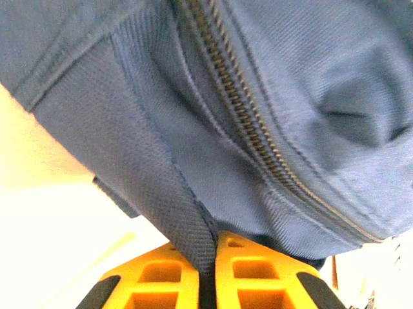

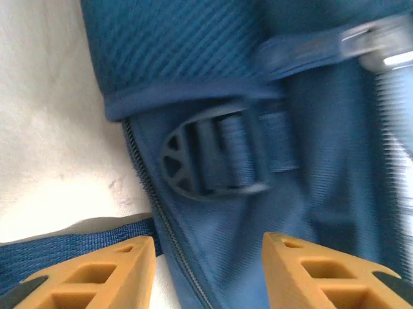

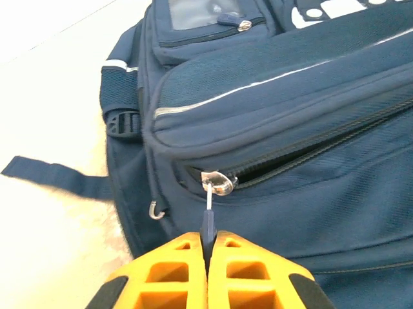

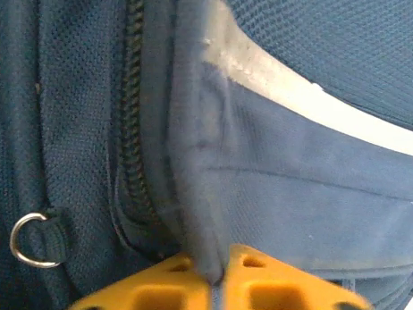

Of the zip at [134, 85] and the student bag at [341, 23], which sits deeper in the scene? student bag
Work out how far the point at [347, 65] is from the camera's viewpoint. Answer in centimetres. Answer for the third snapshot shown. 11.6
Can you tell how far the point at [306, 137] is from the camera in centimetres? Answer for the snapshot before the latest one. 11.6
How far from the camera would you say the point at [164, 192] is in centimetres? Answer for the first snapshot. 6.9
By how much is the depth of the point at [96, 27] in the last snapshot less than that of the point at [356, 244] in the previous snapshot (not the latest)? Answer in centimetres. 6.1
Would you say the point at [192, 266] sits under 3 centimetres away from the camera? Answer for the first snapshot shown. no
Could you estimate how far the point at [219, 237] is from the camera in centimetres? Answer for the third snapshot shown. 8.4
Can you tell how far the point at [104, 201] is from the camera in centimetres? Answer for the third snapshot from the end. 13.3
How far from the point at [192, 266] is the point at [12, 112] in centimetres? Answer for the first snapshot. 10.2
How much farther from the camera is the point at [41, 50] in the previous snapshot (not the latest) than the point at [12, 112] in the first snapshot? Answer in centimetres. 29.2
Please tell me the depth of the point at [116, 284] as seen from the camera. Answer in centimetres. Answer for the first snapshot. 6.0
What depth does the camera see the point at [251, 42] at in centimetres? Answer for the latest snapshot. 9.6
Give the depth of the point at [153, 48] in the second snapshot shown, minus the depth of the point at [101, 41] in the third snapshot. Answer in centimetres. -29.9
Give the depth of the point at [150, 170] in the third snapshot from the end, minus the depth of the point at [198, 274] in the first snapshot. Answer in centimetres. 4.6
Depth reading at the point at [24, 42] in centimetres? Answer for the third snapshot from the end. 10.3
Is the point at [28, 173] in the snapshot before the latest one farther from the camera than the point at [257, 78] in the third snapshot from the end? yes
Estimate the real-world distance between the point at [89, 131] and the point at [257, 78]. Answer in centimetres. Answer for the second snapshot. 8.5
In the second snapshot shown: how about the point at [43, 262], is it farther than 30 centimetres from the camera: no
